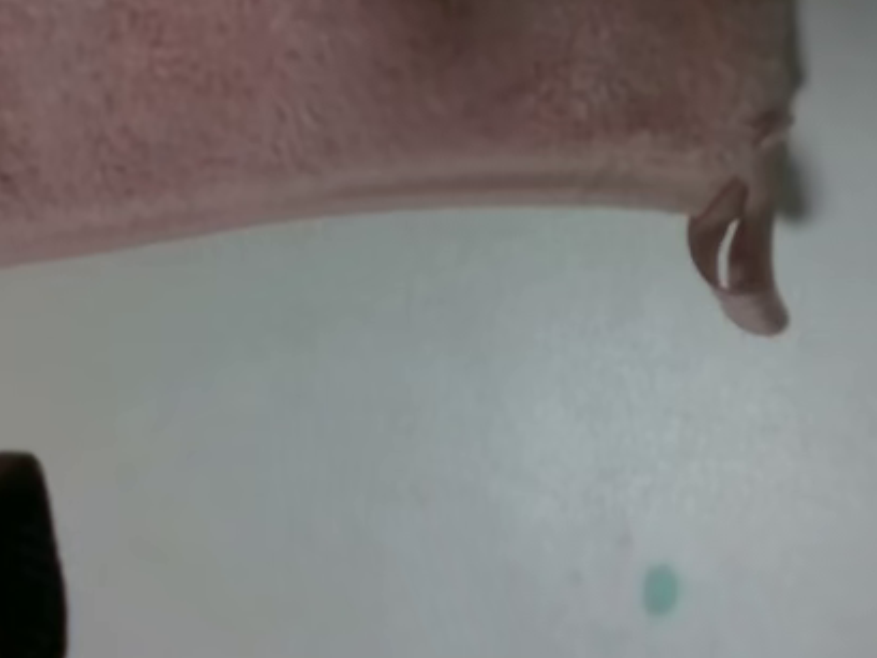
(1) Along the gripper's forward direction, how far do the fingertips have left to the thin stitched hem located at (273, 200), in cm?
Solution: 7.3 cm
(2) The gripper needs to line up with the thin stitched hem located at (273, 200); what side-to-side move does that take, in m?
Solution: left: 0.042 m
